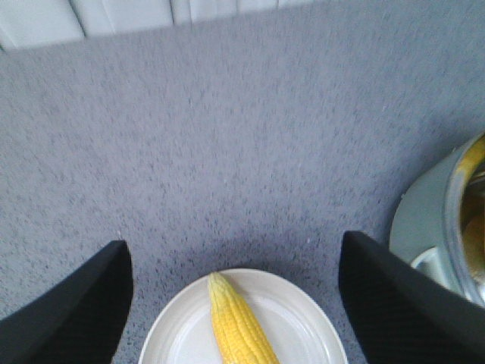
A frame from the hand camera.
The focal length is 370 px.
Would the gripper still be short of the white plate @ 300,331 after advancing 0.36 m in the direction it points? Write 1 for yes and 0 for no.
0
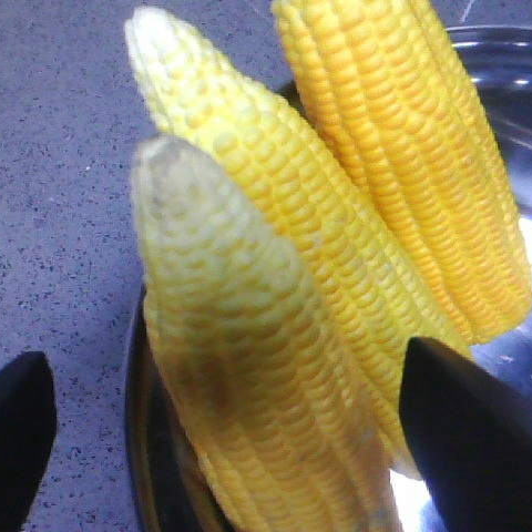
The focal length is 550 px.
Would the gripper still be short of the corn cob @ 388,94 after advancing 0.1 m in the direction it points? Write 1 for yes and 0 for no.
0
